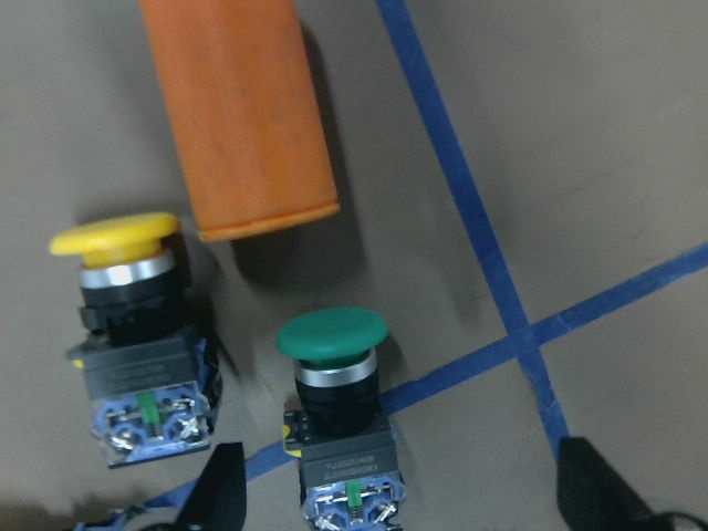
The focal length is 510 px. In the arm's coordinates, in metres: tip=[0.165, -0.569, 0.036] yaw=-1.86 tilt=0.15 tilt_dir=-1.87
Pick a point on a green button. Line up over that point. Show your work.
Green button: at (336, 382)
Spot straight below the gripper: (384, 426)
Offset right in the image ≈ -0.016 m
Offset up in the image ≈ 0.018 m
Image right, in the arm's axes = (cos(yaw), sin(yaw)) = (cos(-1.86), sin(-1.86)) = (-0.285, -0.958)
Image up, in the arm's axes = (-sin(yaw), cos(yaw)) = (0.958, -0.285)
Move = offset right × image right + offset up × image up = -0.016 × (-0.285, -0.958) + 0.018 × (0.958, -0.285) = (0.022, 0.010) m
Target = tip + move = (0.165, -0.569) + (0.022, 0.010) = (0.187, -0.559) m
Distance to move = √(0.022² + 0.010²) = 0.024 m
Lined up before moving (within 0.02 m)? 0.024 ≥ 0.02, so no
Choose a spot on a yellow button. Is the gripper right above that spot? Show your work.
Yellow button: at (128, 321)
Spot straight below the gripper: (384, 426)
Offset right in the image ≈ -0.081 m
Offset up in the image ≈ 0.042 m
Image right, in the arm's axes = (cos(yaw), sin(yaw)) = (cos(-1.86), sin(-1.86)) = (-0.285, -0.958)
Image up, in the arm's axes = (-sin(yaw), cos(yaw)) = (0.958, -0.285)
Move = offset right × image right + offset up × image up = -0.081 × (-0.285, -0.958) + 0.042 × (0.958, -0.285) = (0.063, 0.066) m
Target = tip + move = (0.165, -0.569) + (0.063, 0.066) = (0.228, -0.503) m
Distance to move = √(0.063² + 0.066²) = 0.091 m
Lined up (within 0.02 m)? 0.091 ≥ 0.02, so no
